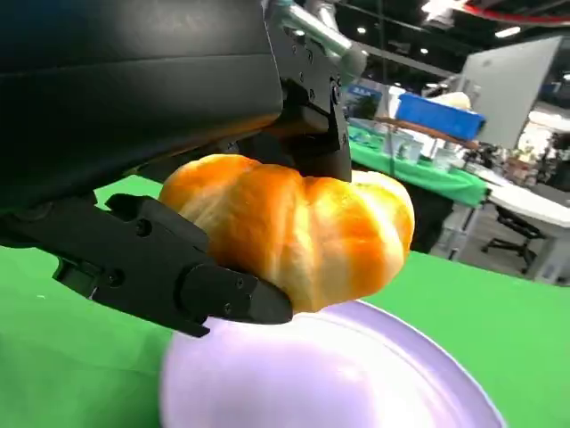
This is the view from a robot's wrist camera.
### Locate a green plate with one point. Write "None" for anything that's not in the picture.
None

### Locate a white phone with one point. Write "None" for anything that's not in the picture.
None

